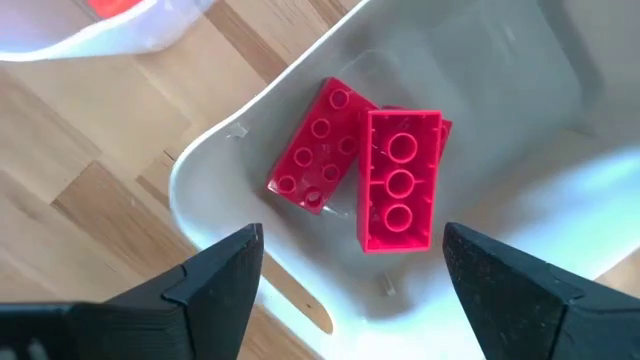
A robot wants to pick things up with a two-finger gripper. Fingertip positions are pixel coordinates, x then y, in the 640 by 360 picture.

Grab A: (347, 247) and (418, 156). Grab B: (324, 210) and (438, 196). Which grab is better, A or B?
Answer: B

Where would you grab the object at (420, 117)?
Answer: [[313, 206], [457, 125]]

